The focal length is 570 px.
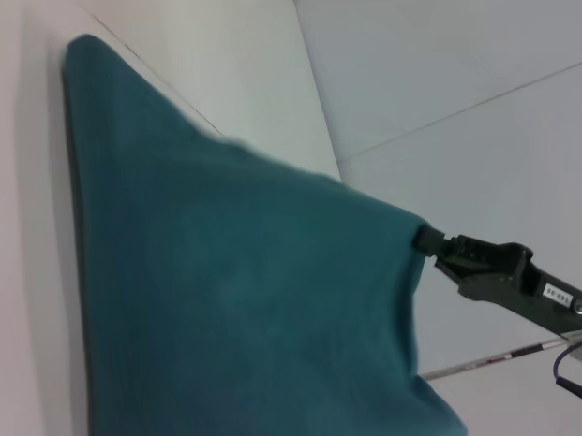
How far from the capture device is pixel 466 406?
2.564ft

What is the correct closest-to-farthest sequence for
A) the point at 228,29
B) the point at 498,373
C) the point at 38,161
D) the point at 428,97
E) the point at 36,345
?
1. the point at 36,345
2. the point at 38,161
3. the point at 228,29
4. the point at 498,373
5. the point at 428,97

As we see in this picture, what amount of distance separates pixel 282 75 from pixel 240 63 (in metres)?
0.185

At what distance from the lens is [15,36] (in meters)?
0.280

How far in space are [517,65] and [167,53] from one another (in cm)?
61.9

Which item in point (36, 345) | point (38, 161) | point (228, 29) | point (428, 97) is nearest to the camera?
point (36, 345)

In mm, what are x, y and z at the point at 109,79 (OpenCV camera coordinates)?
(-104, -80, 329)

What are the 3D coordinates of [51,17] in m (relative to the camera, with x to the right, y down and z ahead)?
(-0.132, -0.111, 0.316)

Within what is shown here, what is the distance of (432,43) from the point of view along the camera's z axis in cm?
94.9

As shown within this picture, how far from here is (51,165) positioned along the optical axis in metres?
0.270

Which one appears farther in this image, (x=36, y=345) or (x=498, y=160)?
(x=498, y=160)

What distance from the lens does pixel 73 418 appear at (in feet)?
0.747

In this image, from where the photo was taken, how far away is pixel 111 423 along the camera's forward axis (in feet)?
0.815

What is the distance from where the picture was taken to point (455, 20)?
941mm

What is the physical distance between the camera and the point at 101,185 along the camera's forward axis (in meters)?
0.292

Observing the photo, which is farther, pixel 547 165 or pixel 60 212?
pixel 547 165

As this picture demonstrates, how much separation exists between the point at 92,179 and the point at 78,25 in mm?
110

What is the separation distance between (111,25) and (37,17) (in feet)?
0.267

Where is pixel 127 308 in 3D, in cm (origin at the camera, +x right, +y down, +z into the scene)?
(-7.8, 4.3, 27.3)

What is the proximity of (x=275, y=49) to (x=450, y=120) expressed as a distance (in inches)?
11.69

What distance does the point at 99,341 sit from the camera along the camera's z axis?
0.856ft

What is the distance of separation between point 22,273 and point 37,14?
0.500 ft
